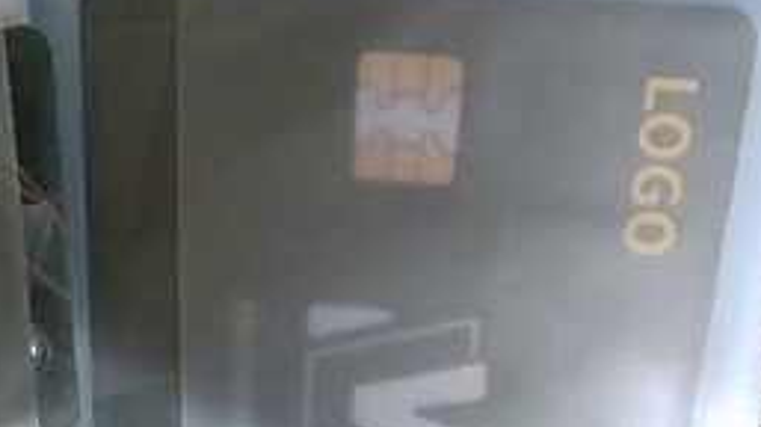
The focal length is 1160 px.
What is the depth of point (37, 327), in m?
0.105
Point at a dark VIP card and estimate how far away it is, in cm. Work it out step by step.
Location: (416, 286)
Endpoints: (100, 382), (692, 407)
Span in the image = √((692 − 100)² + (407 − 382)²) = 593 px
Actual span ≈ 5.3 cm
Distance from the camera = focal length × actual span ÷ span in the image = 1160 × 5.3 ÷ 593 = 10.4 cm
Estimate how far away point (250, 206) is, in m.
0.100
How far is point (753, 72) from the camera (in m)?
0.086
